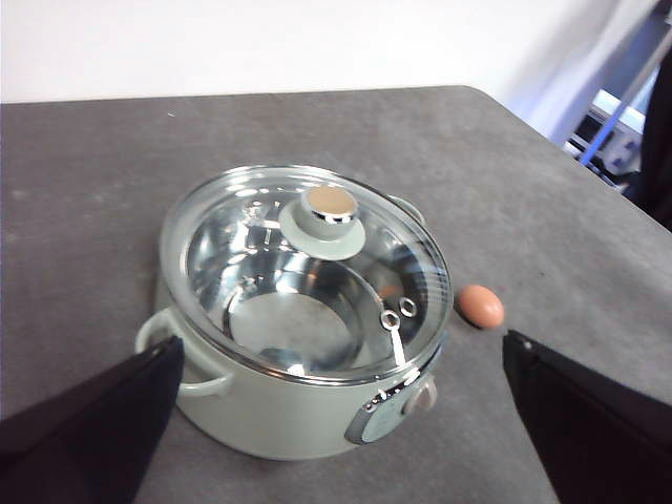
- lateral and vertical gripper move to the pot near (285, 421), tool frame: left: 4 cm, then down: 16 cm
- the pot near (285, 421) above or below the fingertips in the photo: below
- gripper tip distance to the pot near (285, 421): 23 cm
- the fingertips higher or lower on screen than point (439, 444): higher
